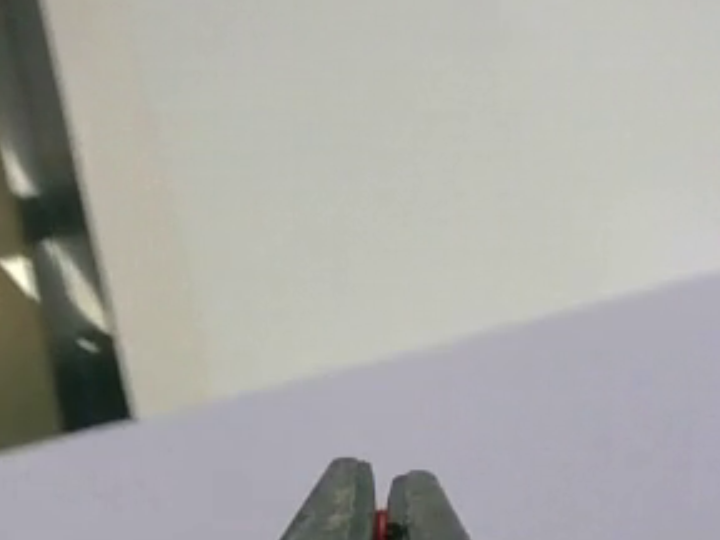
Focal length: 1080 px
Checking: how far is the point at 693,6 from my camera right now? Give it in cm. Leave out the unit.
93.9
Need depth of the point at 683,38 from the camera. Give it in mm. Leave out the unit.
931
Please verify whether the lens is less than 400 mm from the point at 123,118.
no
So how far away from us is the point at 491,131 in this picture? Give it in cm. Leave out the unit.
90.3
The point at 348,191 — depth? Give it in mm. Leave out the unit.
886
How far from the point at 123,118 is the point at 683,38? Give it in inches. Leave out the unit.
18.7
